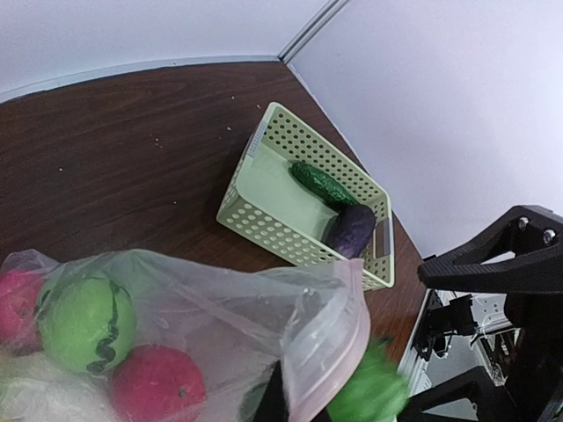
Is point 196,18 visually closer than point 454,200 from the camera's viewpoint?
Yes

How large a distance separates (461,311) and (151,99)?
0.71 m

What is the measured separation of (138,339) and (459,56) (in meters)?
0.76

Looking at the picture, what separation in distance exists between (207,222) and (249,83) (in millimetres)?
353

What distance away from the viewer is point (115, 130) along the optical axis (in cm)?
34.6

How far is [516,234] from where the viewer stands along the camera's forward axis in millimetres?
120

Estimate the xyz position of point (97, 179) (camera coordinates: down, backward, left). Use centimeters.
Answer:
(-4.9, -30.6, 23.2)

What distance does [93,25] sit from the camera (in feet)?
0.95

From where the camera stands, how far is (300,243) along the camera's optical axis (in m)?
0.39

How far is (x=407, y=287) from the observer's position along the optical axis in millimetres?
629

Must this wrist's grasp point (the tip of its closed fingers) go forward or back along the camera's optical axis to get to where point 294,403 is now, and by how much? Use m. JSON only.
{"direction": "back", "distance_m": 0.025}

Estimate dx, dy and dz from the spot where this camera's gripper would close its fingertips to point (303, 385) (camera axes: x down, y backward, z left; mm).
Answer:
(-7, 19, -3)

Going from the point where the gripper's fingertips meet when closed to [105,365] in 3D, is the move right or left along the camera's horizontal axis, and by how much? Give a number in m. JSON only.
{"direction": "left", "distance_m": 0.130}

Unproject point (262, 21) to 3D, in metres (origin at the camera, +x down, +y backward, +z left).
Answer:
(-0.437, -0.550, 0.057)

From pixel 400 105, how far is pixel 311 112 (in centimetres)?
22.2

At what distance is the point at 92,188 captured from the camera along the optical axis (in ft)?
0.98

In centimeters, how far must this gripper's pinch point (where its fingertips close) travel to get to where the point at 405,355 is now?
53.9

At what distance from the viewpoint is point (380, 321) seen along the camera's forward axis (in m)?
0.52

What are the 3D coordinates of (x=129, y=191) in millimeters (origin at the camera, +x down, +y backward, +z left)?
(-36, -329, 196)

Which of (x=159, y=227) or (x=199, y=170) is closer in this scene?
(x=159, y=227)

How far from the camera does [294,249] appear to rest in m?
0.41

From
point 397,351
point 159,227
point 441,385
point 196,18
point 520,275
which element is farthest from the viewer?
point 397,351

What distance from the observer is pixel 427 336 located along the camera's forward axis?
0.58 metres

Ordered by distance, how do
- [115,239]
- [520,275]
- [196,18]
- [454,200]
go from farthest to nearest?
[454,200] → [196,18] → [115,239] → [520,275]

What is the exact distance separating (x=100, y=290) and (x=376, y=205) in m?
0.51

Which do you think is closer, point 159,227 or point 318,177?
point 159,227

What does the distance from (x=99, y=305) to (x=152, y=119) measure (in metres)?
0.32
